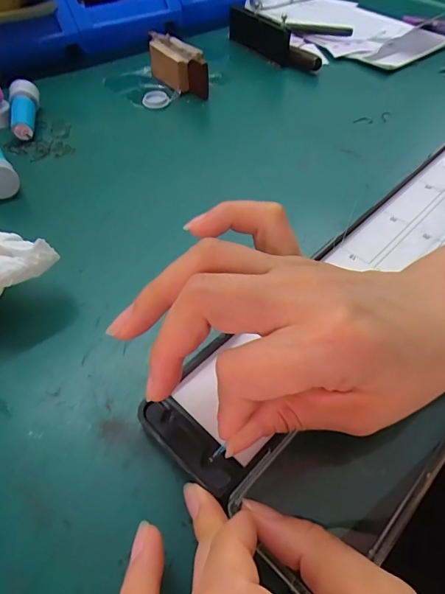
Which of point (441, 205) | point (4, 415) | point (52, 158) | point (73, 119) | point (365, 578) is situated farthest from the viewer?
point (73, 119)

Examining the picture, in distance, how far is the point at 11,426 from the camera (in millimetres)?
190

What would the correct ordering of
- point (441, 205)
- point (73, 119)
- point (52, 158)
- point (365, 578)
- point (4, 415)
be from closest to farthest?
point (365, 578), point (4, 415), point (441, 205), point (52, 158), point (73, 119)

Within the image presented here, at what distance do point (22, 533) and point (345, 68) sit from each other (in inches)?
18.55

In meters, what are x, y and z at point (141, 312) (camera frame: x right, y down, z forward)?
(-0.032, 0.006, 0.164)

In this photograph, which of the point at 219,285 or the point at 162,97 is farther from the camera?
the point at 162,97

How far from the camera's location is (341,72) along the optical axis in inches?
16.79

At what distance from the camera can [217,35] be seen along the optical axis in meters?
0.46

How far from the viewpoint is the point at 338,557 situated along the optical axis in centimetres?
14.1

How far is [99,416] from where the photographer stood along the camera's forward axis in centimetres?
19.4

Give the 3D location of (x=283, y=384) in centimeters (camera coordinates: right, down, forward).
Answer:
(2.1, 3.0, 14.1)

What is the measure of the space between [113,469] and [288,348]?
0.10 metres

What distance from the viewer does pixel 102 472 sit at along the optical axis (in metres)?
0.18

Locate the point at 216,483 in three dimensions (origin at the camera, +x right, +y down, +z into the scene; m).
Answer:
(-0.003, 0.076, 0.168)

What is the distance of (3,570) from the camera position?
0.509 feet

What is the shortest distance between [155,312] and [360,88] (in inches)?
15.03

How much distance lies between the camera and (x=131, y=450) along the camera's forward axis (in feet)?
0.60

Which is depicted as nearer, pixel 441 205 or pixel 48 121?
pixel 441 205

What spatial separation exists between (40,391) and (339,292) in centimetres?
14.9

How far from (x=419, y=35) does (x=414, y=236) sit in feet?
0.99

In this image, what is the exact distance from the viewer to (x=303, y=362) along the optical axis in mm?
139

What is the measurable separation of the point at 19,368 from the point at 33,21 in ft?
1.19

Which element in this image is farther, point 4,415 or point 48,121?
point 48,121
